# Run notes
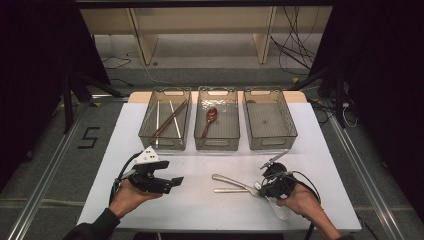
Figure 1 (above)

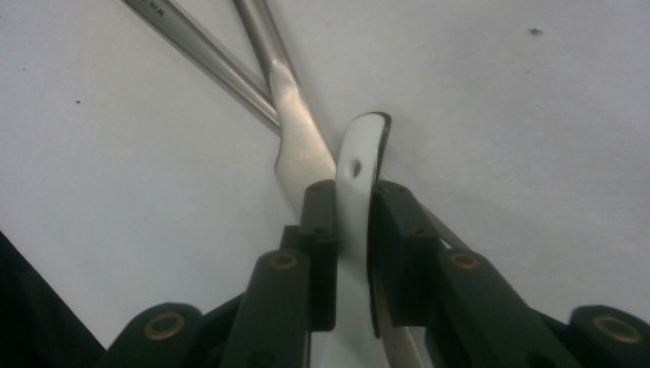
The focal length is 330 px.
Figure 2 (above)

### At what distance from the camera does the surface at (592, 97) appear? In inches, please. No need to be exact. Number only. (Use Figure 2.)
4

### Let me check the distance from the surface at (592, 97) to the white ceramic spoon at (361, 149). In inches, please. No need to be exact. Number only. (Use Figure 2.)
3

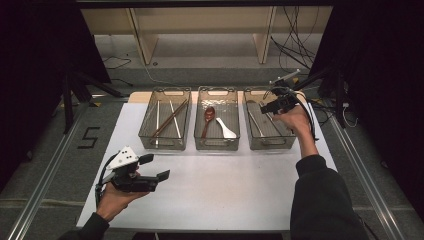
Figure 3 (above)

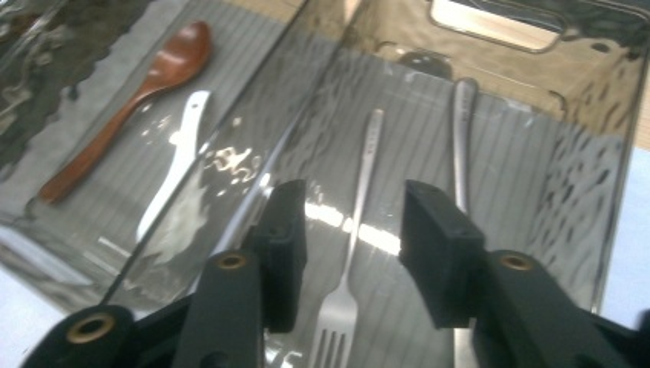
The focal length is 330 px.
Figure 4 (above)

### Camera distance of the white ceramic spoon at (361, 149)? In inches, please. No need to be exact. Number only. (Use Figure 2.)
4

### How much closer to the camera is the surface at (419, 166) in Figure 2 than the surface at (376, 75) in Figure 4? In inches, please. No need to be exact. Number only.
6

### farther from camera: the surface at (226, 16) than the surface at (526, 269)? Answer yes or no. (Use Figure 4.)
yes

